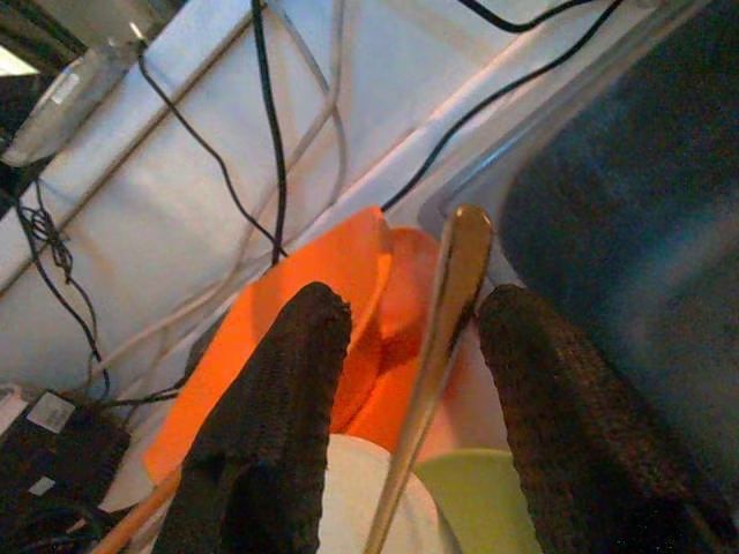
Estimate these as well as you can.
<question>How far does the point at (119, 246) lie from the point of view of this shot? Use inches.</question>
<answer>17.6 inches</answer>
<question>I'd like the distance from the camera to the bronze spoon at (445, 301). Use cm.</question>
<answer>10.2 centimeters</answer>
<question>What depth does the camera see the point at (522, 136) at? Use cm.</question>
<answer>35.8 centimeters</answer>
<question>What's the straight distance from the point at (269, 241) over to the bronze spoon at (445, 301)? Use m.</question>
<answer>0.361 meters</answer>
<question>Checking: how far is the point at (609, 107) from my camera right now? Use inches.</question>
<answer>13.3 inches</answer>
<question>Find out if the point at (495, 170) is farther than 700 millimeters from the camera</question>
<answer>no</answer>
